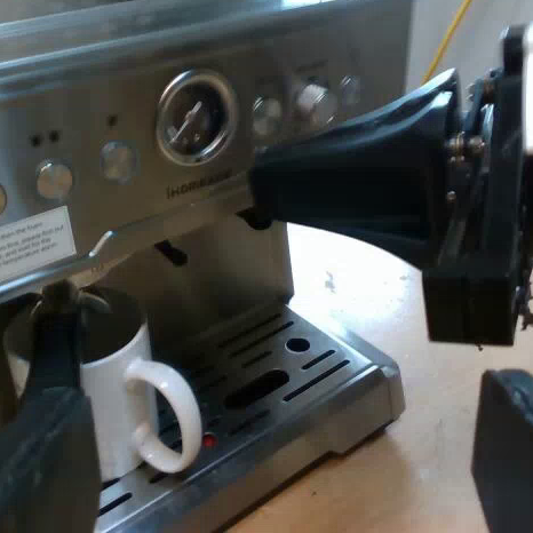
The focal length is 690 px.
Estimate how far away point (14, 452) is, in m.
0.092
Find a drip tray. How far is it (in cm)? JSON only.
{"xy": [292, 395], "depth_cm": 48.9}
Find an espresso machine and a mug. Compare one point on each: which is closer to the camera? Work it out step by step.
Espresso machine: pixel (80, 146), depth ≈ 28.8 cm
Mug: pixel (119, 372), depth ≈ 38.6 cm
Comparison: 28.8 < 38.6
Closer to the camera: espresso machine
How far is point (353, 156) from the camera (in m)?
0.216
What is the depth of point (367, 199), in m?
0.218
